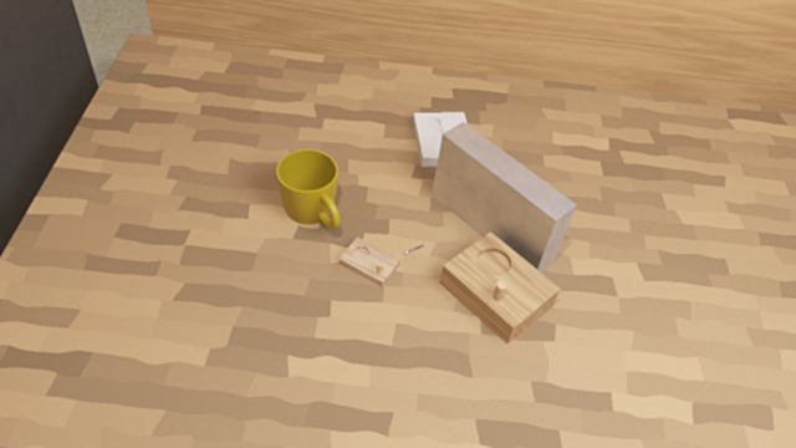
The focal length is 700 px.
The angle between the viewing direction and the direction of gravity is 41 deg.
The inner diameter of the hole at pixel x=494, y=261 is 4 cm.
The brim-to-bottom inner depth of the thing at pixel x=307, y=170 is 6 cm.
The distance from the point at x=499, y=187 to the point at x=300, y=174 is 26 cm.
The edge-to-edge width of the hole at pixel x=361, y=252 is 2 cm.
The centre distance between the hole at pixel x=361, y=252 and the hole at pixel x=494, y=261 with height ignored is 16 cm.
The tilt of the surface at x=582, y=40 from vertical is 0 deg.
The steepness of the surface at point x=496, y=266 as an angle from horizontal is 1 deg.
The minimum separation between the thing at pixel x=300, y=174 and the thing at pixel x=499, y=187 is 13 cm.
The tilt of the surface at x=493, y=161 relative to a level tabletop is 1 deg.
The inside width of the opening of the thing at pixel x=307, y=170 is 7 cm.
